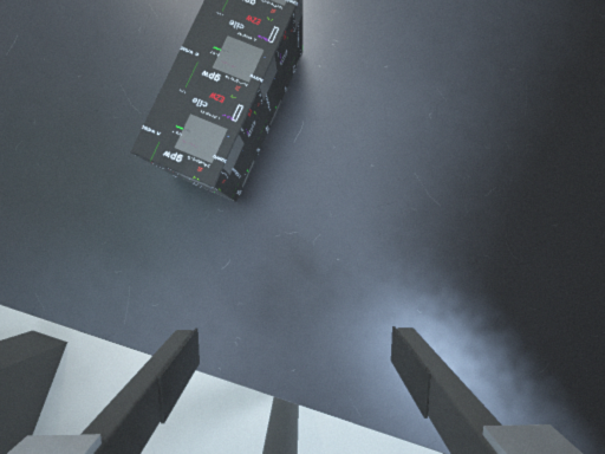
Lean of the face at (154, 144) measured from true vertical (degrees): 90
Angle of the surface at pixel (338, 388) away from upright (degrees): 90
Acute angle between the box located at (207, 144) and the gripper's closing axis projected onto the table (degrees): 67
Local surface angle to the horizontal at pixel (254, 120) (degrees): 90
